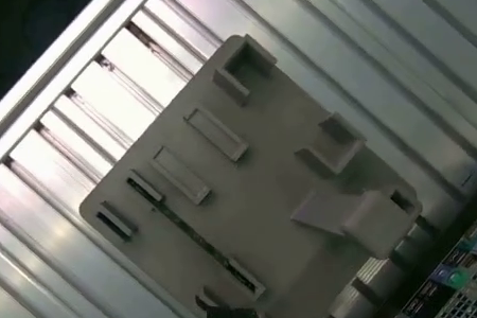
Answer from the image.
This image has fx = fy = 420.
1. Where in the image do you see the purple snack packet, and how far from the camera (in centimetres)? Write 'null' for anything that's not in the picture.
null
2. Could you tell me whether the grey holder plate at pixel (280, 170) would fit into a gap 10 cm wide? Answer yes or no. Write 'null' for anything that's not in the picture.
No.
